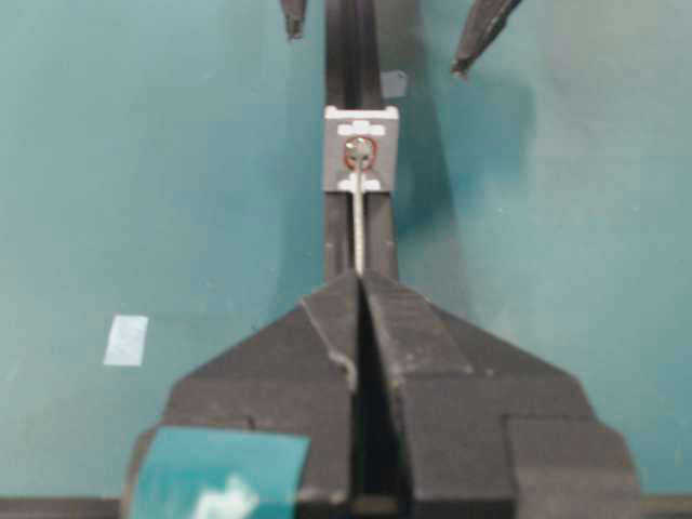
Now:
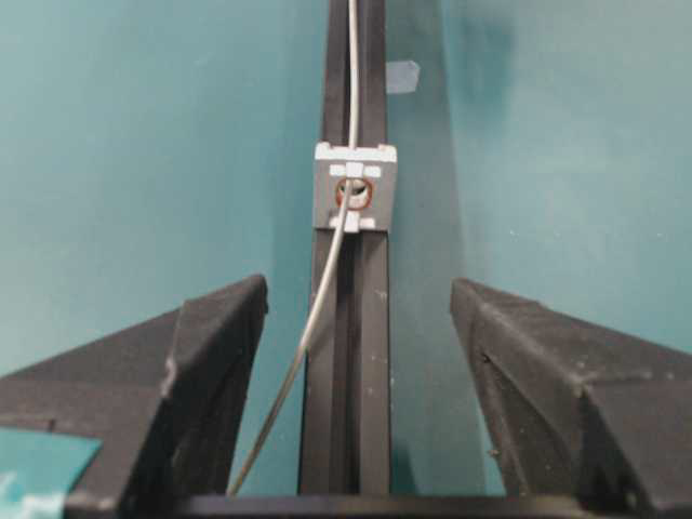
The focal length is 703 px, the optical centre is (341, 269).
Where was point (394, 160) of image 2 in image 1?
[396, 118]
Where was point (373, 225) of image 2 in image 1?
[377, 186]
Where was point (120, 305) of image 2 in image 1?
[140, 279]
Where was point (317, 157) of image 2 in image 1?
[327, 116]
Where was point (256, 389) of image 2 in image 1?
hidden
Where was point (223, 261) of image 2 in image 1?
[235, 240]
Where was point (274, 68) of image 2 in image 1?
[274, 79]
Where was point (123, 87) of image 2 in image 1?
[135, 96]
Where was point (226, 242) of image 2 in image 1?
[237, 224]
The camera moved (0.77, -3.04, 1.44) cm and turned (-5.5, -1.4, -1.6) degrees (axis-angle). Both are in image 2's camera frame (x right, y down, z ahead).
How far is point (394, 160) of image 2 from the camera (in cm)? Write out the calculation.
Match in image 1: (396, 118)
Lens distortion: small
Corrected for the turn = (396, 118) rotated by (5.5, 1.4, 1.6) degrees = (420, 47)
Disparity in y = 47 - 160 = -113 px
Pixels from centre = 47 - 269 = -222 px
Depth = (focal length * move down - pixels from centre * move ahead) / disparity = (703 * (-3.04) - (-222) * 1.44) / (-113) = (-2137.12 - (-319.68)) / (-113) = -1817.44 / (-113) = 16.1 cm
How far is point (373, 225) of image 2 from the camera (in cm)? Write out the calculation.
Match in image 1: (377, 186)
Lens distortion: small
Corrected for the turn = (377, 186) rotated by (5.5, 1.4, 1.6) degrees = (398, 118)
Disparity in y = 118 - 225 = -107 px
Pixels from centre = 118 - 269 = -151 px
Depth = (focal length * move down - pixels from centre * move ahead) / disparity = (703 * (-3.04) - (-151) * 1.44) / (-107) = (-2137.12 - (-217.44)) / (-107) = -1919.68 / (-107) = 17.9 cm
